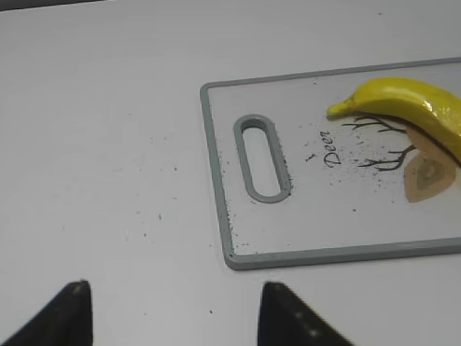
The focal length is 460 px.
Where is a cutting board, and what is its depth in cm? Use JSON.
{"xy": [314, 189], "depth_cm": 40.2}
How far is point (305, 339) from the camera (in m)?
0.089
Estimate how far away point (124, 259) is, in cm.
38.3
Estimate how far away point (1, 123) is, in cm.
49.9
